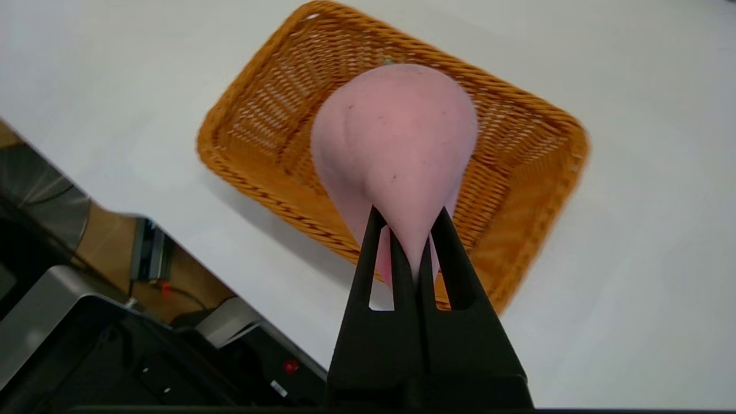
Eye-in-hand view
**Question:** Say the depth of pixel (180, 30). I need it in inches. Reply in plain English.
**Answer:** It's roughly 20.1 in from the lens.

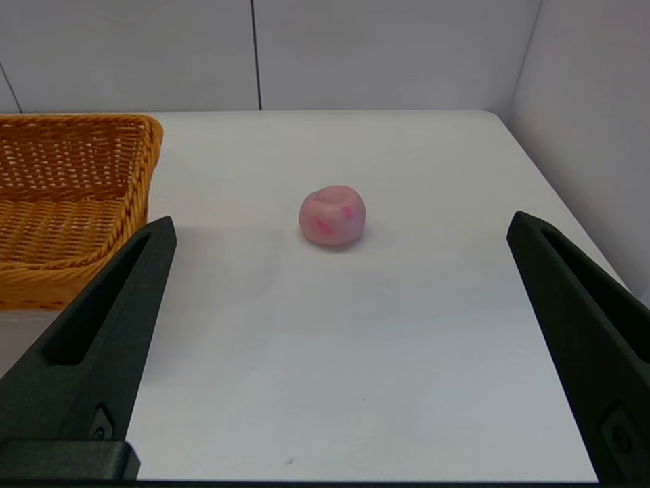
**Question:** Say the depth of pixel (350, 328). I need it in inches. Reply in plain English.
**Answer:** It's roughly 13.6 in from the lens.

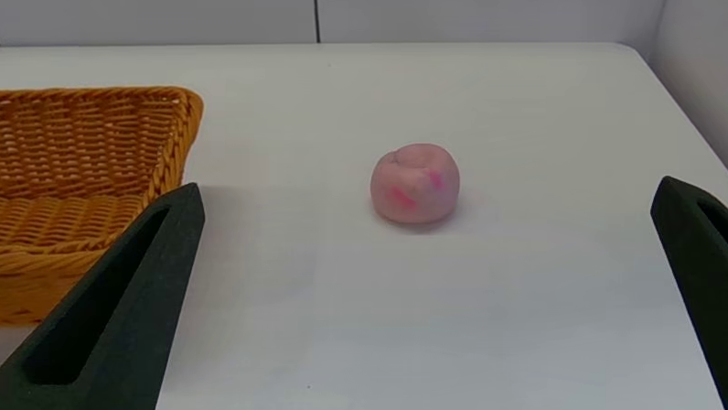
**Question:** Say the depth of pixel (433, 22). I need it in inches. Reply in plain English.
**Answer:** It's roughly 26.1 in from the lens.

